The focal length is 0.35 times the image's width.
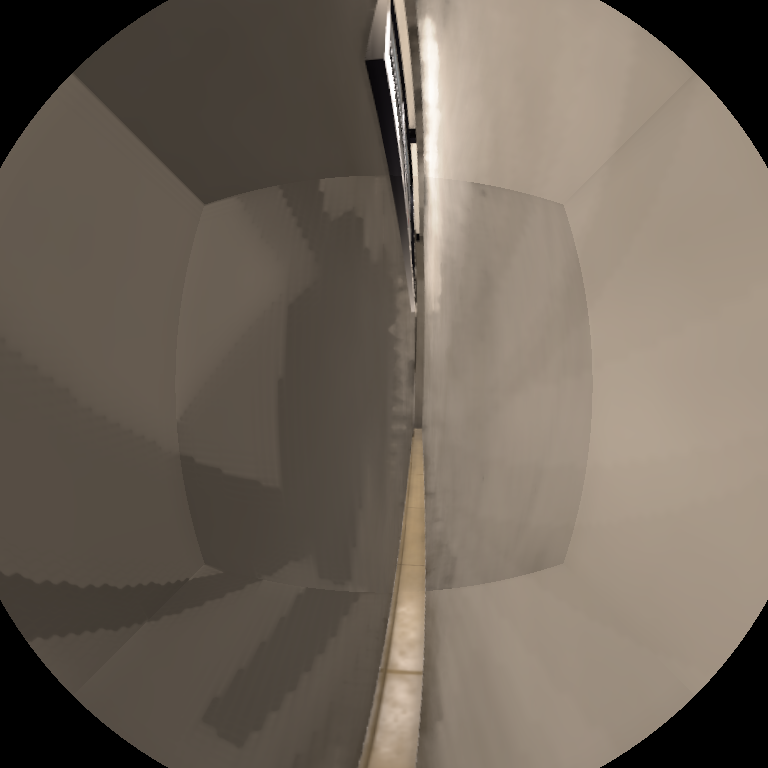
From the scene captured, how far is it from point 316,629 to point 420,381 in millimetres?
3983

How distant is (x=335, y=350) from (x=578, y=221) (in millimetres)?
165

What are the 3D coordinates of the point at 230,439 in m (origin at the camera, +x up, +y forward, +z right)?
(-0.016, 0.068, -0.045)

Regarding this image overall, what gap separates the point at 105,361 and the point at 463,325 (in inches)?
20.40

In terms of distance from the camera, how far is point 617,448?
3.08 inches

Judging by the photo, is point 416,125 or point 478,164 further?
point 416,125

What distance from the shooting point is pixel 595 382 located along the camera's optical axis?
9.9 cm

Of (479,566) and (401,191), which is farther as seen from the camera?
(401,191)

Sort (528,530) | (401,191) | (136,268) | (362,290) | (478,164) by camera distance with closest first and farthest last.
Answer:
(136,268), (528,530), (362,290), (478,164), (401,191)

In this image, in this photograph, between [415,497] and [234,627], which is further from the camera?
[415,497]

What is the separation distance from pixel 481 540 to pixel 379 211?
0.45 meters

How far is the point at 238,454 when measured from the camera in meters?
0.07

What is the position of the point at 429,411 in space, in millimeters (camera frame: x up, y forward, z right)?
(-193, 1841, 320)

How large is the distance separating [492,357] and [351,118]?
29.0 centimetres

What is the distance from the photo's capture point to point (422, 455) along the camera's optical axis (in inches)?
109.93

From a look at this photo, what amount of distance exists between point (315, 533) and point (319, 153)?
8.45 inches

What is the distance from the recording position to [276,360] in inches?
3.73

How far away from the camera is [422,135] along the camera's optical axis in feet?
5.53

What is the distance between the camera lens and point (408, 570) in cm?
103.6

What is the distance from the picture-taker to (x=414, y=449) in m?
3.01

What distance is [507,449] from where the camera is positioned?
0.23 metres

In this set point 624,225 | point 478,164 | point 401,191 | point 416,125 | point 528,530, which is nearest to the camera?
point 624,225

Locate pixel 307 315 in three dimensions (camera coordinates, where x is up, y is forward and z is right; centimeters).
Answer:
(3.3, 12.1, -3.7)
